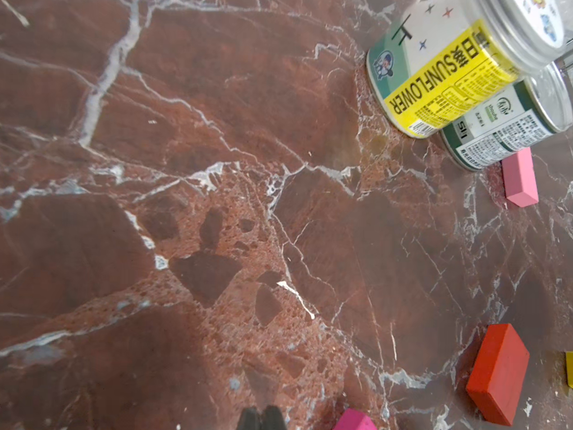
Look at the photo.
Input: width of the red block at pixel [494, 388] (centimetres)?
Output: 3.7 cm
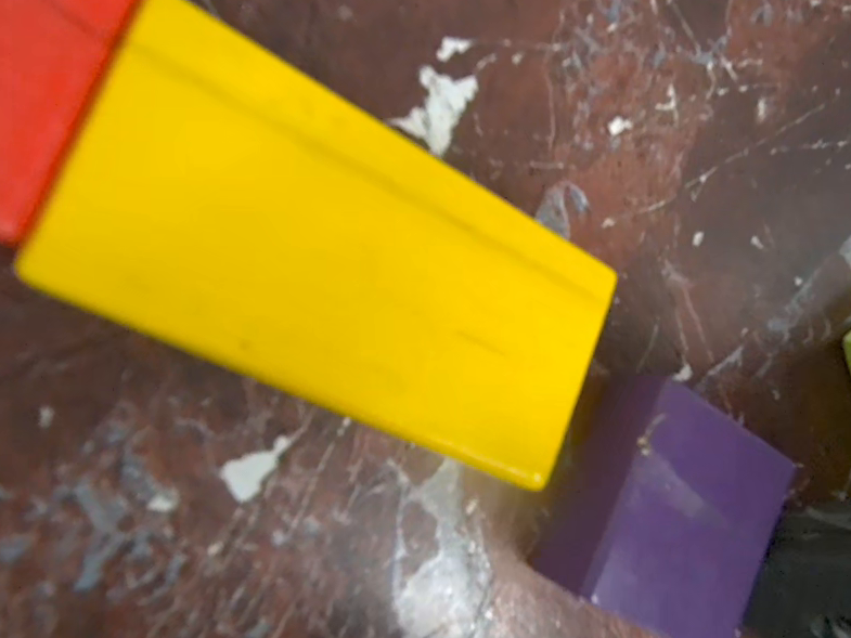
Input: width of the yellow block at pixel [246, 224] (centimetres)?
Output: 2.9 cm
